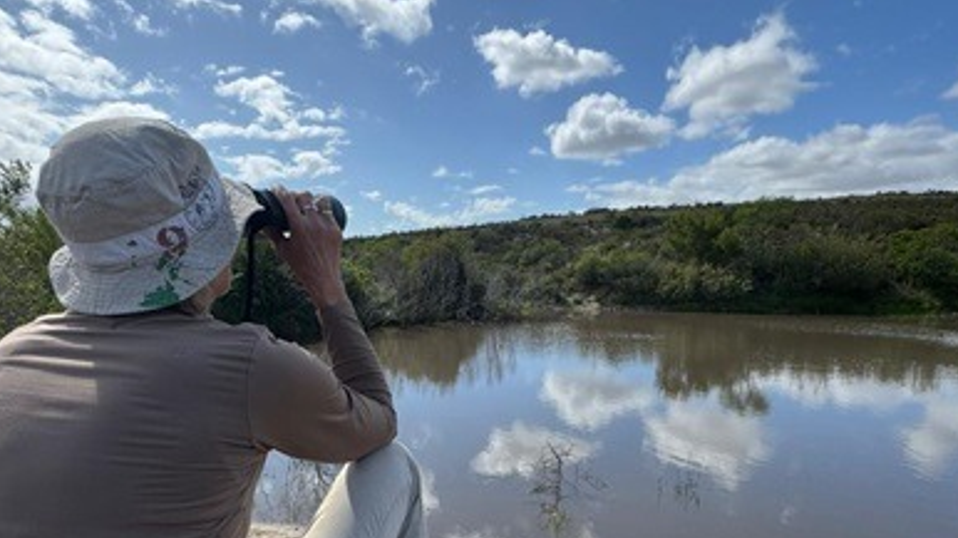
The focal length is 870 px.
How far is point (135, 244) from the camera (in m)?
0.951
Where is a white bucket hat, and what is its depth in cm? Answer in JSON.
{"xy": [137, 216], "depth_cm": 94.9}
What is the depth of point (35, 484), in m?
0.852
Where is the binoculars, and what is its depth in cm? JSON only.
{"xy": [279, 211], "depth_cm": 123.3}
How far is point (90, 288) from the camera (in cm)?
96.0
